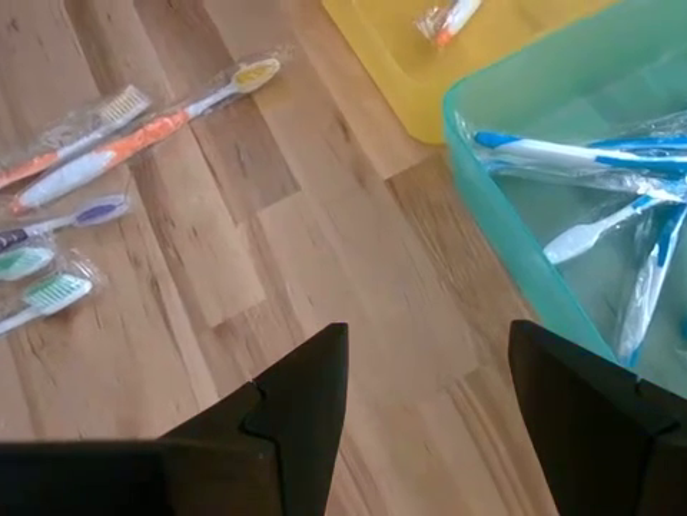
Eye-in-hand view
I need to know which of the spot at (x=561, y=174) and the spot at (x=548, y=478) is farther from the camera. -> the spot at (x=561, y=174)
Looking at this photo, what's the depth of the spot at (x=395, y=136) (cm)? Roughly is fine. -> 28 cm
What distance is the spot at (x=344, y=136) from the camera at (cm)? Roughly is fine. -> 28 cm
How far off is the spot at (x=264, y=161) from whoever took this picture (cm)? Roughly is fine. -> 29 cm
